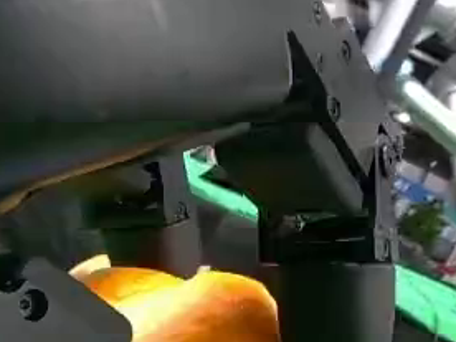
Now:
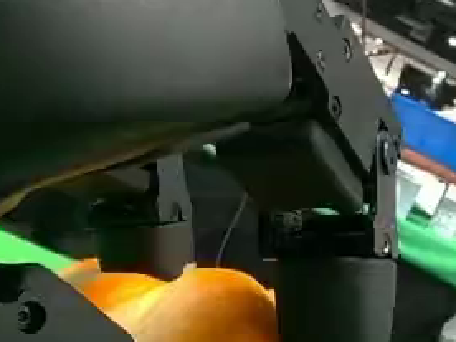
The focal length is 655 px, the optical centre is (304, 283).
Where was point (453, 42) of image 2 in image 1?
out of view
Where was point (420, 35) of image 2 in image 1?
out of view
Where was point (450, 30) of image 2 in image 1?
out of view
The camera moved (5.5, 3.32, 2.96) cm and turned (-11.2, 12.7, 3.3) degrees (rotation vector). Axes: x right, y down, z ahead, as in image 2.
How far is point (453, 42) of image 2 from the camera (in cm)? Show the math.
In image 1: out of view, so can't triangulate
Depth ≈ 622.3 cm
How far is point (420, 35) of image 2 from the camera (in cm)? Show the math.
In image 1: out of view, so can't triangulate
Depth ≈ 621.3 cm
